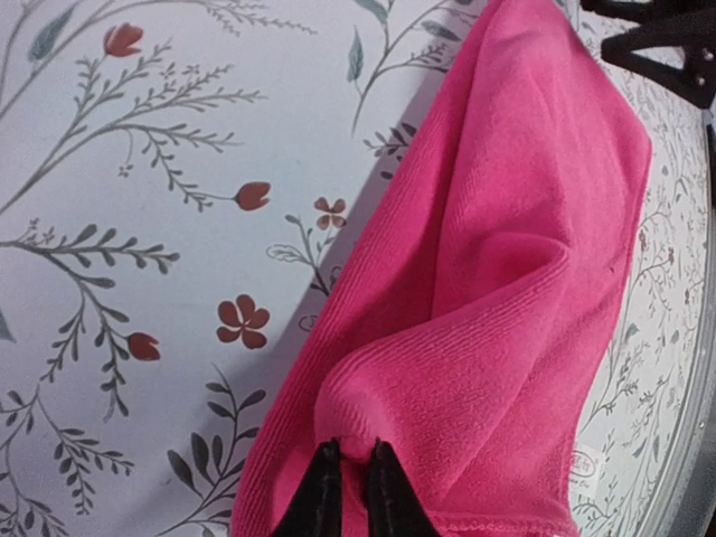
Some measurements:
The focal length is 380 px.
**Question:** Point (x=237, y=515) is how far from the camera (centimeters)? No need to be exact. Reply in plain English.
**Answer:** Point (x=237, y=515) is at a depth of 10 cm.

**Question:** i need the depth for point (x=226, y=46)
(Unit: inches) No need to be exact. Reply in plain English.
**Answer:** The camera sees point (x=226, y=46) at a depth of 5 in.

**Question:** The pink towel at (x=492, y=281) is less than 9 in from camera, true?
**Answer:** yes

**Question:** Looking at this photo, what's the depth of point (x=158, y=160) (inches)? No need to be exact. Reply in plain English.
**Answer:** From the viewpoint of this photo, point (x=158, y=160) is 4 in away.

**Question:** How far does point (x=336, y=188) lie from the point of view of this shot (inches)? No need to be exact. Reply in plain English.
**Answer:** Point (x=336, y=188) sits 5 in from the camera.

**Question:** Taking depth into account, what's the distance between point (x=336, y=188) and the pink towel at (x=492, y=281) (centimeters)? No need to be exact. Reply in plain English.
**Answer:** The actual distance between point (x=336, y=188) and the pink towel at (x=492, y=281) is close to 6 cm.

